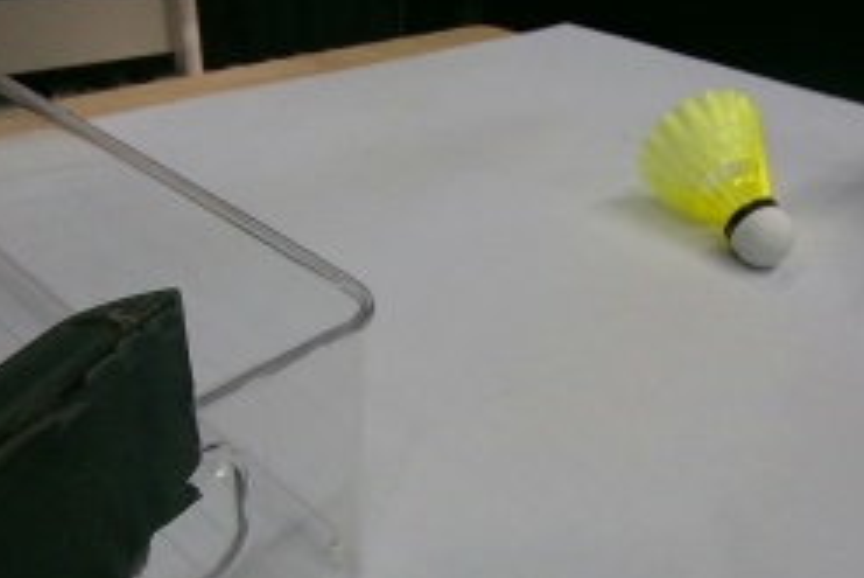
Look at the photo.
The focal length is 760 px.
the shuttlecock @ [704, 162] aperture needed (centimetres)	5
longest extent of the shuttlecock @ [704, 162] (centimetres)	7
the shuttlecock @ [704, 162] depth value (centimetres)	35
